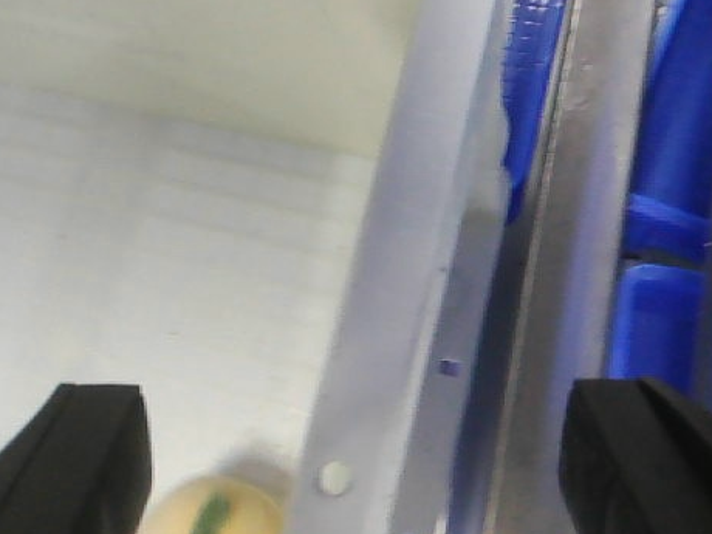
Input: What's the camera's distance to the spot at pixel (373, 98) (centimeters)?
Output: Approximately 30.6 centimeters.
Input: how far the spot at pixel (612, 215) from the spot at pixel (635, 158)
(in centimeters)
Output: Approximately 3.2 centimeters.
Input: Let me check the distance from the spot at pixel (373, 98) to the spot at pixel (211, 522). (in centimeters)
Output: Approximately 17.7 centimeters.
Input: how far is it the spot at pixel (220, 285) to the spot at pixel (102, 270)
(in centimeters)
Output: Approximately 6.3 centimeters.
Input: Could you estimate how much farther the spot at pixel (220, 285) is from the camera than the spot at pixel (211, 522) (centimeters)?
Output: Approximately 8.2 centimeters.
